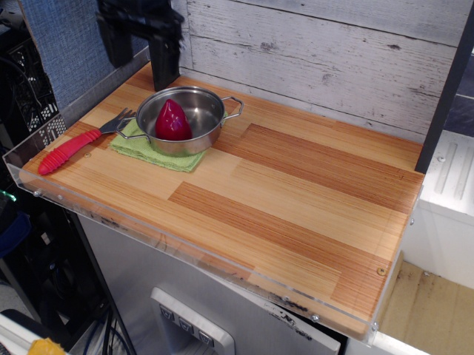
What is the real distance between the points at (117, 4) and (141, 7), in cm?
3.0
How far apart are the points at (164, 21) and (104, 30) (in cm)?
7.5
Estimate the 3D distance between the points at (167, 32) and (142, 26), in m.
0.034
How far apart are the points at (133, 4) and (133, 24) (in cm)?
2.8
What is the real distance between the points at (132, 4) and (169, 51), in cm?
5.1
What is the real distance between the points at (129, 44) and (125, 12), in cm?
5.8
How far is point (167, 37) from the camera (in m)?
0.399
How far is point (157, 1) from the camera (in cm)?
40.7
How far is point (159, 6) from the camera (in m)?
0.409
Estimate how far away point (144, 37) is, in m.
0.417
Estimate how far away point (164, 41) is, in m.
0.397
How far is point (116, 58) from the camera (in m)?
0.449
